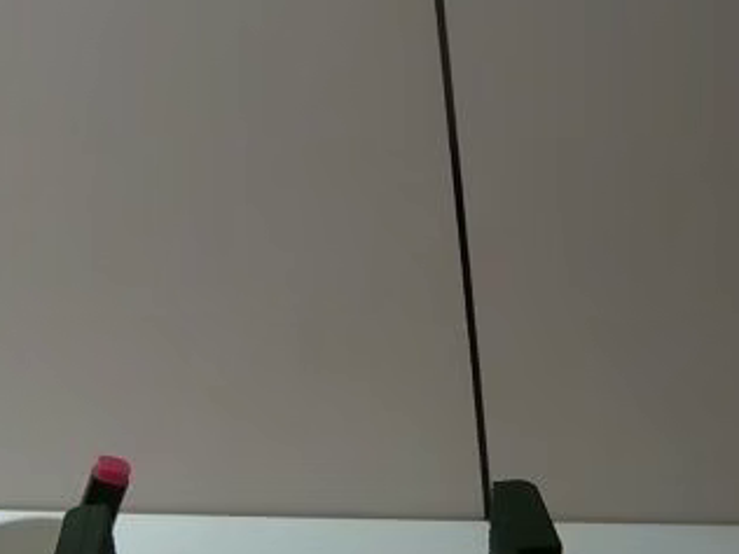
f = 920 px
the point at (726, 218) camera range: 504 mm.
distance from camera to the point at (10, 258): 576 mm.
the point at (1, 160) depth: 556 mm.
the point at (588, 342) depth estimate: 537 mm.
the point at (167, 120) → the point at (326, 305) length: 145 mm.
